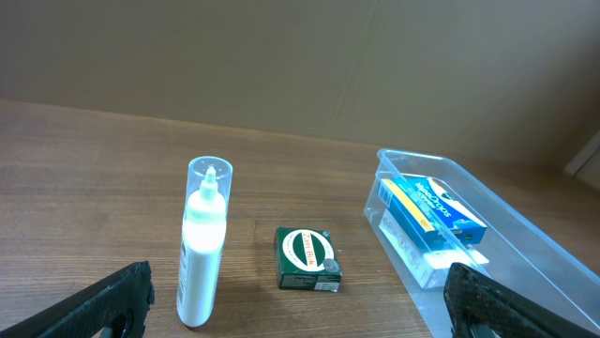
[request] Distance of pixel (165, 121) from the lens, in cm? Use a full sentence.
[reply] From the lens, pixel (165, 121) is about 55.6 cm away.
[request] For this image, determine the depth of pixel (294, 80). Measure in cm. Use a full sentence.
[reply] Pixel (294, 80) lies at roughly 57.5 cm from the camera.
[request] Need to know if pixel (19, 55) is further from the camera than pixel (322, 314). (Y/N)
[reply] Y.
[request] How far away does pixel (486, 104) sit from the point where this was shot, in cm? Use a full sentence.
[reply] Pixel (486, 104) appears at a camera distance of 70.0 cm.
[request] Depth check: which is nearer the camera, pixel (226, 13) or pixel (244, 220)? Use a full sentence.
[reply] Between pixel (226, 13) and pixel (244, 220), the one that comes first in depth is pixel (244, 220).
